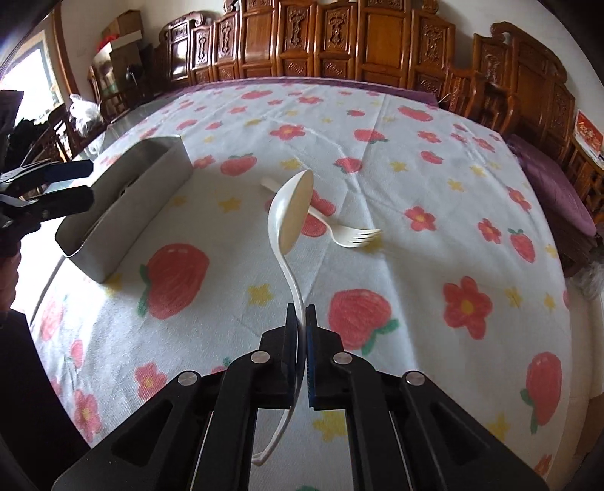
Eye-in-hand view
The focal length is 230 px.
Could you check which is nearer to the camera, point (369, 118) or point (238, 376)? point (238, 376)
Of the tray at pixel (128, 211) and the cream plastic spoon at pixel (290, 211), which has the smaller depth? the cream plastic spoon
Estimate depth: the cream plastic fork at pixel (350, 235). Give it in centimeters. 19.9 centimeters
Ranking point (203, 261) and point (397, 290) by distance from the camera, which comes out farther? point (203, 261)
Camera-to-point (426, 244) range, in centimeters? 19.4 centimeters
